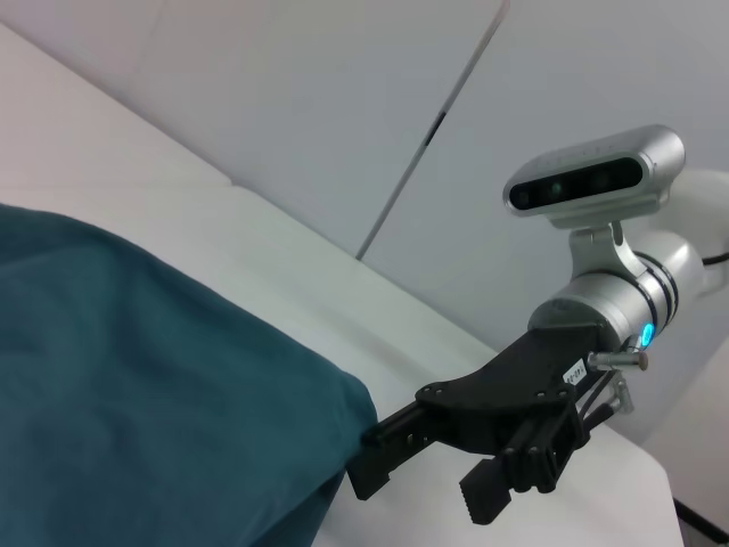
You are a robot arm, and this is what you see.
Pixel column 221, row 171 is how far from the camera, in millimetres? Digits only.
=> 876
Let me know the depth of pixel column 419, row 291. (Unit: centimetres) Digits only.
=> 82.5
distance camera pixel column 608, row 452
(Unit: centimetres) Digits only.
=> 69.4
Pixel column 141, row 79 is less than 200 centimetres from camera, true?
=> Yep.
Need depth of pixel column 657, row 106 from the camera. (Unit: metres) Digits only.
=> 0.712
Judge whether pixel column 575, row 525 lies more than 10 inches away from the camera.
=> Yep.
